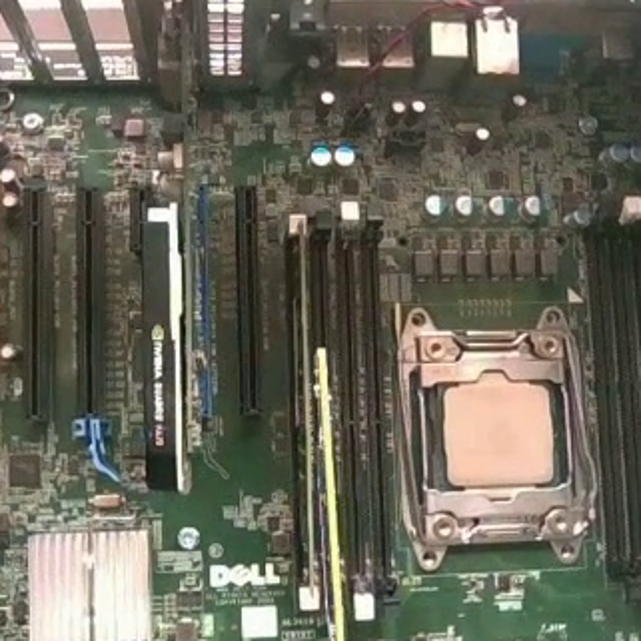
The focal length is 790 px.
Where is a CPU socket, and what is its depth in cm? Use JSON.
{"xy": [498, 456], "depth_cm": 30.8}
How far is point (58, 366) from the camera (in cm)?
30.6
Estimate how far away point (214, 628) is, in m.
0.301
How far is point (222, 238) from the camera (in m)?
0.315
